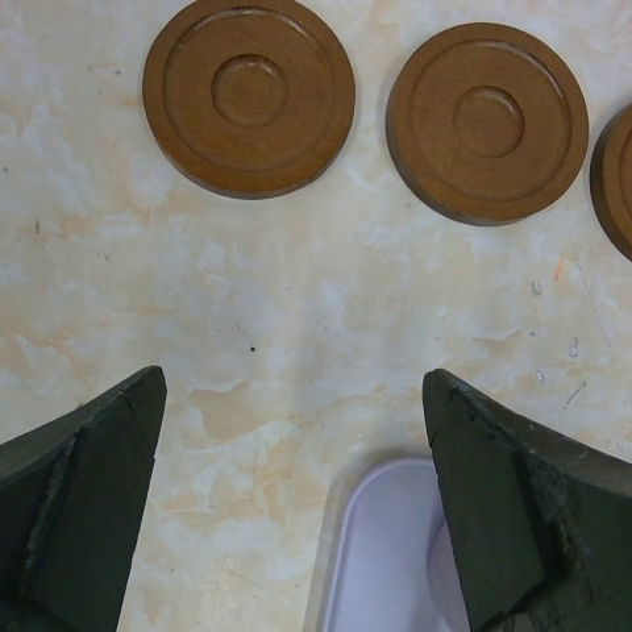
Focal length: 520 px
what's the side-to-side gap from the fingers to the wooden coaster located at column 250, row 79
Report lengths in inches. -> Left: 0.9 inches.
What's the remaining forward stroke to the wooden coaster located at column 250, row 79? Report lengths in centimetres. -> 18.6 centimetres.
